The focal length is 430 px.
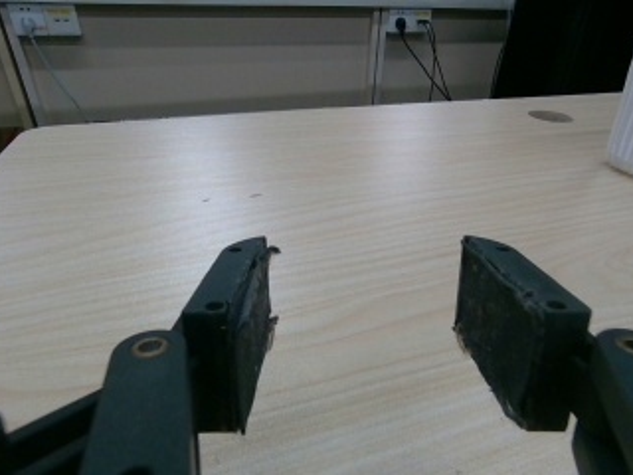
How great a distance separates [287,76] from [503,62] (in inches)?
28.70

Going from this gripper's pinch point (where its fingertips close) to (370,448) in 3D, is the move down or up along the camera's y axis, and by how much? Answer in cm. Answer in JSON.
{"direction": "down", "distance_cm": 6.3}

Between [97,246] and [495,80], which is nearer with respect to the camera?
[97,246]

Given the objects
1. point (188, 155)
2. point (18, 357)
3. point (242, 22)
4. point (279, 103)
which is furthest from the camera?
point (279, 103)

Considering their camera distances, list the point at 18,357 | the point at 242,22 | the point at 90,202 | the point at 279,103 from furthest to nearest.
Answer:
1. the point at 279,103
2. the point at 242,22
3. the point at 90,202
4. the point at 18,357

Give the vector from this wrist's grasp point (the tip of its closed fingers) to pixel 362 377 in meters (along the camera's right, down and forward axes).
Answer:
(0.005, 0.047, 0.055)

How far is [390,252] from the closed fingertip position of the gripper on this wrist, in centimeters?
13.6

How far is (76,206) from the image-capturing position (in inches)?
11.04

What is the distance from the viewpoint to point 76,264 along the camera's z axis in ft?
0.75

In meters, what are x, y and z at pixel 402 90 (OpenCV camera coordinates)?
(0.337, -0.576, 1.665)

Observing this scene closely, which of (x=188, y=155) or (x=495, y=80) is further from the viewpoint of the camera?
(x=495, y=80)

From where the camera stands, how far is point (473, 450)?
143 mm

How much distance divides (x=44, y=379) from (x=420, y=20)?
1.69 metres

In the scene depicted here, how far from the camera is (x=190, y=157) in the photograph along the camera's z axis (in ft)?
1.18

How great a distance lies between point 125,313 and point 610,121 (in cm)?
56.9

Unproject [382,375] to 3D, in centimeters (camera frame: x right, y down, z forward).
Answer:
(2.6, 5.4, 16.9)

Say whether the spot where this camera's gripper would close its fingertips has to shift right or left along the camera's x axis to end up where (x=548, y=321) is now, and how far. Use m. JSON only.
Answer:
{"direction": "right", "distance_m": 0.024}

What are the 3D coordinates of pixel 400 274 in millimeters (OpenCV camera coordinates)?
(45, 20, 228)

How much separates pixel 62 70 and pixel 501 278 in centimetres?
161.1

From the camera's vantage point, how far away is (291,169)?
34.4cm

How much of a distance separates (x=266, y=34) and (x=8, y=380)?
4.807 ft

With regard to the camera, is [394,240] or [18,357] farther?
[394,240]

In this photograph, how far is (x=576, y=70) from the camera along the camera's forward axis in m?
1.29

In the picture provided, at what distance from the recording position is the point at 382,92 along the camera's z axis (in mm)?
1647

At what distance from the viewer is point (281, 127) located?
435 mm

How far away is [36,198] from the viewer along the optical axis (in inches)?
11.41
